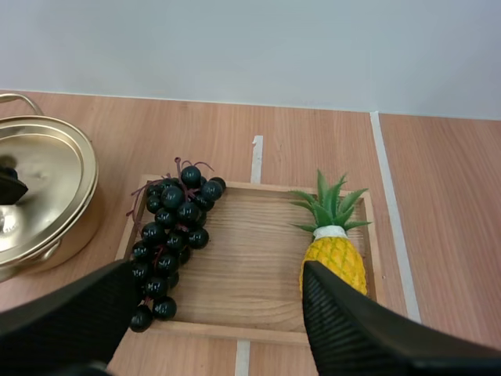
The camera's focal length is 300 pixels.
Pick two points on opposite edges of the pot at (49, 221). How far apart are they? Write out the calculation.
Actual span ~ 15.7 cm
Edge pixels: (51, 117), (51, 267)
Span in pixels = 267 - 117 = 150 px
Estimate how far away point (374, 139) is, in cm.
41.2
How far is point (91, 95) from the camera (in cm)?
44.7
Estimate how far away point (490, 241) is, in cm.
33.6
